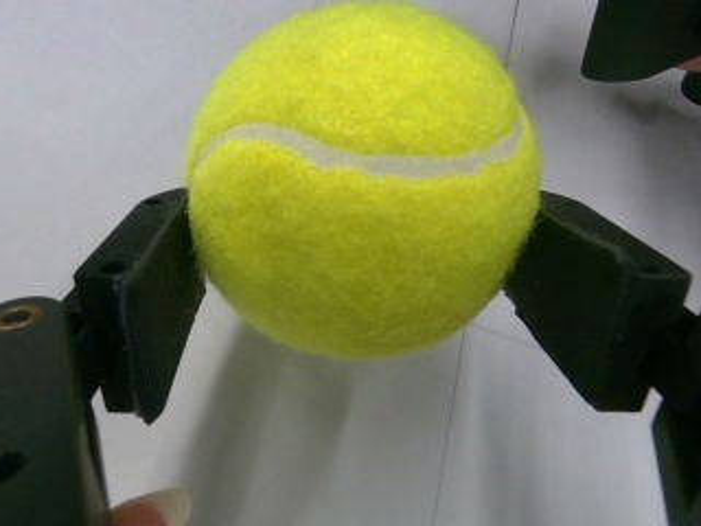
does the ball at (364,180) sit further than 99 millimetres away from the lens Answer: No
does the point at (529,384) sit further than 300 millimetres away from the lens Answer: No
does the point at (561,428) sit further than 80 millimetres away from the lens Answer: Yes
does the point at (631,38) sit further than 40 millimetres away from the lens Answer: Yes
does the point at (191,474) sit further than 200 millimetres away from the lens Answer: No
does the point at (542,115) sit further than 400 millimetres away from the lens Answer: No
